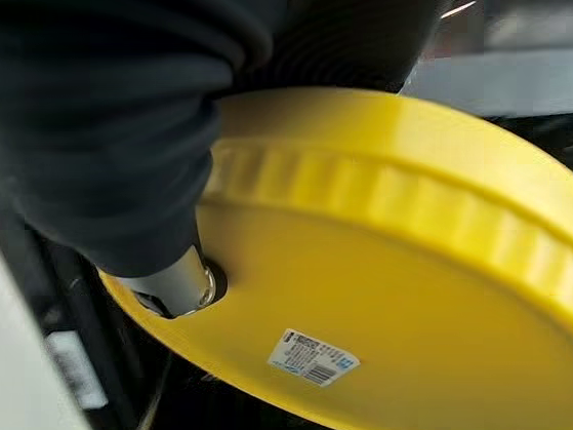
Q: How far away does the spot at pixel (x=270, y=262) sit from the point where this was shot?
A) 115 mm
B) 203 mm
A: A
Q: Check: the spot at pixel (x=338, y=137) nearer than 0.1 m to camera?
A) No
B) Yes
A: B
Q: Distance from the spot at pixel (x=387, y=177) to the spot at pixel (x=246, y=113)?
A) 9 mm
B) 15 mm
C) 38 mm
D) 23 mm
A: C
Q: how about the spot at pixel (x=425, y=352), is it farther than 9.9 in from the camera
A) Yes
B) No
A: B
